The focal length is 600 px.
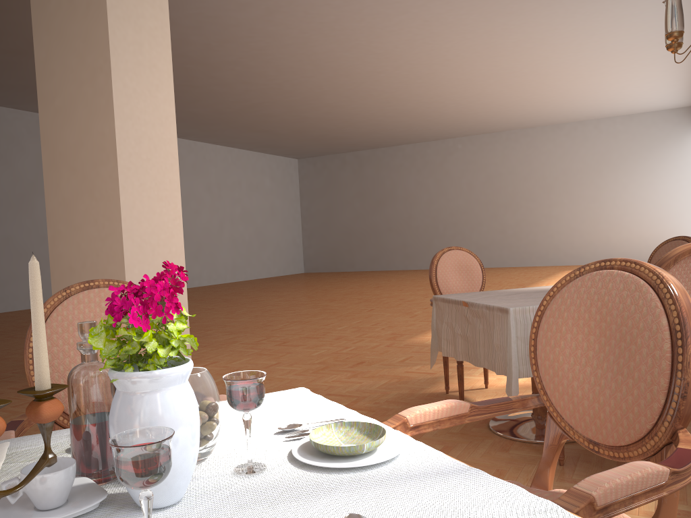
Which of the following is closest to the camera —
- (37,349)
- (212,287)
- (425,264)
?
(37,349)

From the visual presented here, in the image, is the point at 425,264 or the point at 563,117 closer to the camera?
the point at 563,117

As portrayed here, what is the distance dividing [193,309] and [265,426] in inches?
373

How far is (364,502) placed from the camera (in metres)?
0.73

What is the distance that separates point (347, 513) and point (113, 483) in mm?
351

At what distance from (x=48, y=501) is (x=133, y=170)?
4330mm

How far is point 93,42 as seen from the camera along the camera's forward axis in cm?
463

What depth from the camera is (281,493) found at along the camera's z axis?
77 centimetres

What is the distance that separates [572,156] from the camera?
16.7m

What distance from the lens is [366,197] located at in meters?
19.8

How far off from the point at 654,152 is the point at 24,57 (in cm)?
1462

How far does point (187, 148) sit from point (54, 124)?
11628 millimetres

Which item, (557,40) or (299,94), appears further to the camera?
(299,94)

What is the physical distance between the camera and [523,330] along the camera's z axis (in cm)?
256

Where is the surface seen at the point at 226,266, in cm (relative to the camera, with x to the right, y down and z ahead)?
(-347, -1, 1745)

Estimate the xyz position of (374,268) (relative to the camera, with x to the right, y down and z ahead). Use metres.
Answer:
(0.95, 0.06, 19.85)

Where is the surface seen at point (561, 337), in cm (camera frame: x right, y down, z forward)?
(47, 16, 130)

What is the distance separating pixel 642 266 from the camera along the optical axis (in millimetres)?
1197

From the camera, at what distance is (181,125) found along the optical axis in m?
14.3

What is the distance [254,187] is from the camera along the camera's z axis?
18.8 meters

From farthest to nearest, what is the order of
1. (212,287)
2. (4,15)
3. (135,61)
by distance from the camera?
(212,287), (4,15), (135,61)

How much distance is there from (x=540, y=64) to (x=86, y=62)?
333 inches
